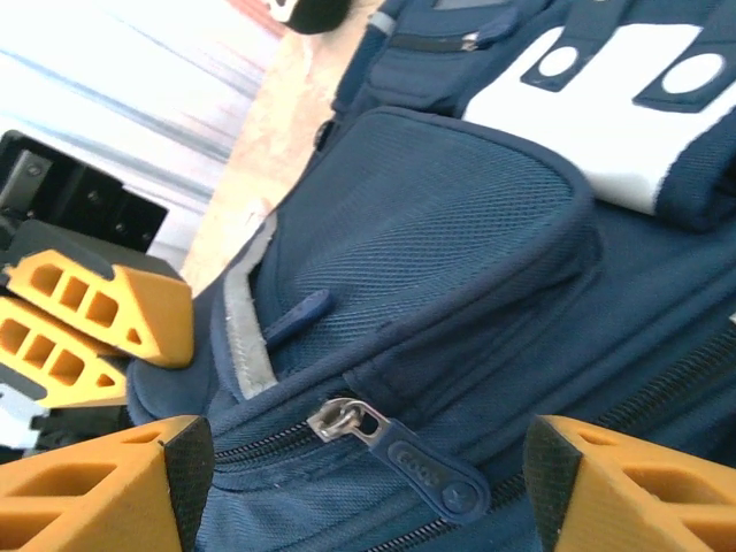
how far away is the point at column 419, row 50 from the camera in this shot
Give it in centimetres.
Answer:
~27.1 cm
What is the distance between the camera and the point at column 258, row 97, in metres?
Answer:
~0.676 m
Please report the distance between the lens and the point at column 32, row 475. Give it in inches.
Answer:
~2.6 in
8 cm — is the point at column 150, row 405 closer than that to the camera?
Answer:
nope
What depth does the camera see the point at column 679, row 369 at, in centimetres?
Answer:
~12.6 cm
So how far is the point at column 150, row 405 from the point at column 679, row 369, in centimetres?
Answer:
~15.4 cm
